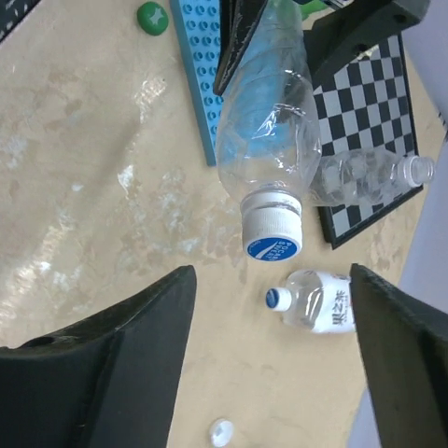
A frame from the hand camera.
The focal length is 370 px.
Carrying the green cap at (151,16) to the bottle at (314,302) means a horizontal move to the right in the frame.
In the image, the blue baseplate is, relative to the bottle, on the left.
the on-screen vertical direction for getting the green cap at (151,16) to the bottle is down
The blue baseplate is the target; the vertical direction the bottle needs to travel in the image is up.
